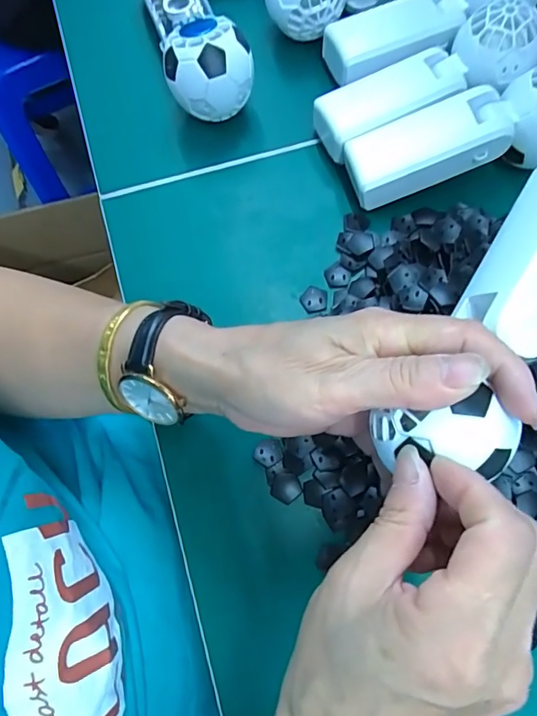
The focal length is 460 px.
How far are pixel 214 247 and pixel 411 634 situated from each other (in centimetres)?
30.2

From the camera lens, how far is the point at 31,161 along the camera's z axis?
1.17m

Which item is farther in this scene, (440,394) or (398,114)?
(398,114)

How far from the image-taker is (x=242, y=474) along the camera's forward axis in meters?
0.29

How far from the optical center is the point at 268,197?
356mm

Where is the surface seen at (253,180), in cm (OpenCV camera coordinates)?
(-1.1, -13.4, 36.6)

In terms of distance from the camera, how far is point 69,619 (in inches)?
7.80

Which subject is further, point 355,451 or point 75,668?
point 355,451

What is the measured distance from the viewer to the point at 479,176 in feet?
1.11

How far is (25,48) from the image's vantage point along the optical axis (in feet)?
3.00

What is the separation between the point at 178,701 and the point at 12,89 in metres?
1.06

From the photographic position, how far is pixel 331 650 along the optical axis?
0.14 meters

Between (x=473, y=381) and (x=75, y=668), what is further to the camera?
(x=75, y=668)

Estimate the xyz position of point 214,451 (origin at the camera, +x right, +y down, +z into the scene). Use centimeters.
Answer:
(-3.4, 6.0, 29.4)

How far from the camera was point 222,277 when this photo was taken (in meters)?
0.37

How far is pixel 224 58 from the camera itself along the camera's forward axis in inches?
13.17

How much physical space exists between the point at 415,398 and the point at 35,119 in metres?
1.48

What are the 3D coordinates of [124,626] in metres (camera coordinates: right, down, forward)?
(-0.082, 0.154, 0.256)

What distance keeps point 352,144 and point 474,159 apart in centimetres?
8.4

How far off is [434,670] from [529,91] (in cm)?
35.5

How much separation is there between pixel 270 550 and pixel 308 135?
1.018ft

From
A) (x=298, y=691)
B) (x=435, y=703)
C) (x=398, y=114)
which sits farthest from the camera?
(x=398, y=114)

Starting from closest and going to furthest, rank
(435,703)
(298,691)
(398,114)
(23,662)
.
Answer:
(435,703) < (298,691) < (23,662) < (398,114)
